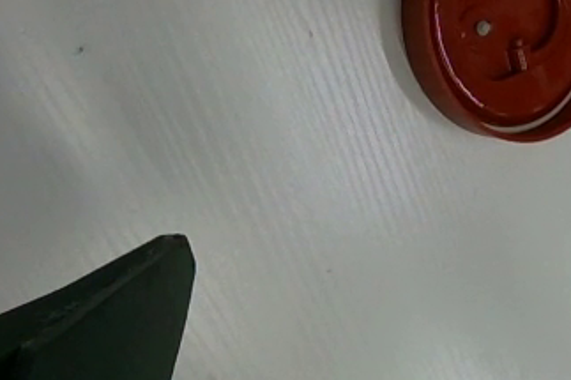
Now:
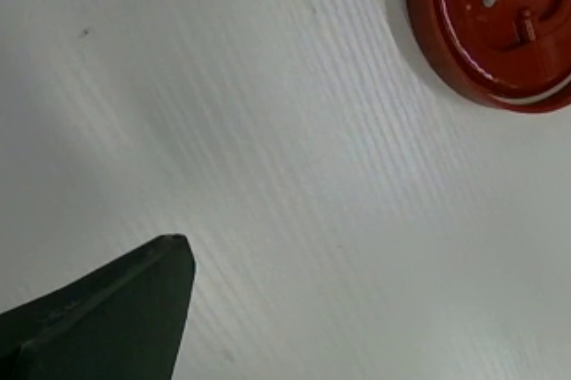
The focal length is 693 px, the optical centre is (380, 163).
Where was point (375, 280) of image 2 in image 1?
[363, 305]
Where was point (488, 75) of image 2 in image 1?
[480, 103]
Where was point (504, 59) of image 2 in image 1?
[496, 87]
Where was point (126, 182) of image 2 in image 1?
[116, 203]
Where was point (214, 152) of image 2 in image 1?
[207, 174]
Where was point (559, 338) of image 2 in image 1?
[541, 365]
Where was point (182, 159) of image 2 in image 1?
[174, 181]
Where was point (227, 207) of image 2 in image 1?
[217, 230]
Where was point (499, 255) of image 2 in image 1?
[485, 282]
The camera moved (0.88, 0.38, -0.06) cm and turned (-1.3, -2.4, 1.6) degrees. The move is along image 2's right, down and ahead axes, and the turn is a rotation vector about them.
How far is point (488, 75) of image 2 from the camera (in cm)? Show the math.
Same point in image 1: (480, 103)
Lens distortion: small
Without the rotation = (480, 103) rotated by (1.3, 2.4, -1.6) degrees = (508, 83)
Parallax in x = 508 − 488 = 20 px
Pixels from centre = 508 − 380 = 128 px
Depth = (focal length × move right − pixels from centre × move ahead) ÷ parallax = (693 × 0.88 − 128 × (-0.06)) ÷ 20 = (609.84 − (-7.68)) ÷ 20 = 617.52 ÷ 20 = 30.9 cm
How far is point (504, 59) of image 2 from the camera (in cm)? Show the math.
Same point in image 1: (496, 87)
Lens distortion: small
Without the rotation = (496, 87) rotated by (1.3, 2.4, -1.6) degrees = (524, 67)
Parallax in x = 524 − 504 = 20 px
Pixels from centre = 524 − 380 = 144 px
Depth = (focal length × move right − pixels from centre × move ahead) ÷ parallax = (693 × 0.88 − 144 × (-0.06)) ÷ 20 = (609.84 − (-8.64)) ÷ 20 = 618.48 ÷ 20 = 30.9 cm
